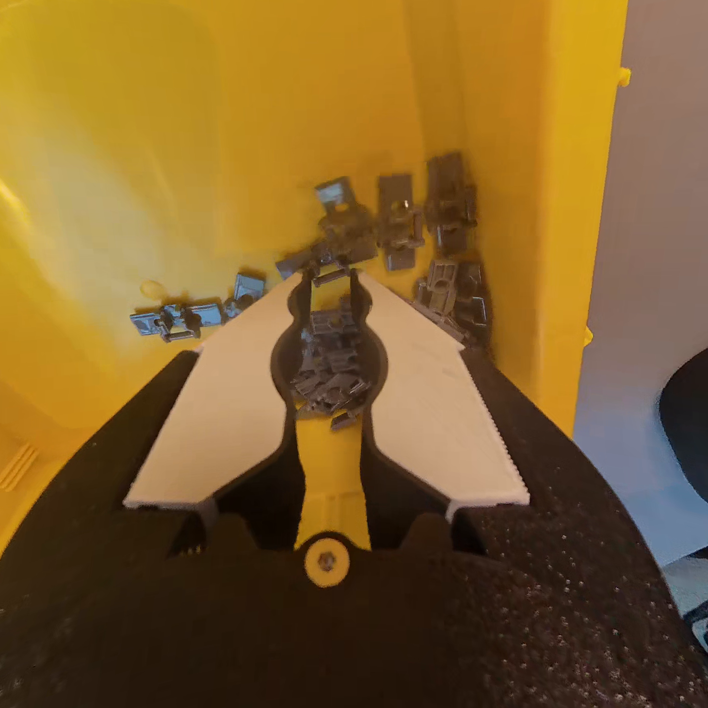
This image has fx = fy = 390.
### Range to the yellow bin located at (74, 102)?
The depth is 4.3 inches.

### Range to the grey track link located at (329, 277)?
The depth is 5.9 inches.

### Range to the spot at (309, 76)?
The depth is 4.3 inches.

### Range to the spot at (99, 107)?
The depth is 4.4 inches.

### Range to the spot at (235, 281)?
The depth is 6.0 inches.

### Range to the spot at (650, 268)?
The depth is 6.7 inches.

